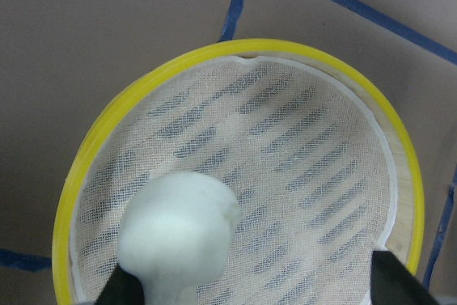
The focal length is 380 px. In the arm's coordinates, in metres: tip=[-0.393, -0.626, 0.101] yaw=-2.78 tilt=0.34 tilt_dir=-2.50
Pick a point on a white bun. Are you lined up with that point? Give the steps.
White bun: pixel (179, 233)
Where the gripper would land: (194, 210)
Gap right in the image: about -0.031 m
Gap up in the image: about 0.015 m (measured parallel to the ground, though from here the point appears below the landing spot)
Image right, in the arm's axes = (cos(yaw), sin(yaw)) = (cos(-2.78), sin(-2.78)) = (-0.935, -0.354)
Image up, in the arm's axes = (-sin(yaw), cos(yaw)) = (0.354, -0.935)
Move = gap right * image right + gap up * image up = -0.031 * (-0.935, -0.354) + 0.015 * (0.354, -0.935) = (0.034, -0.003) m
Target = tip + move = (-0.393, -0.626) + (0.034, -0.003) = (-0.359, -0.629) m
Distance to move = sqrt(0.034^2 + (-0.003)^2) = 0.034 m
Lined up (within 0.02 m)? 0.034 >= 0.02, so no
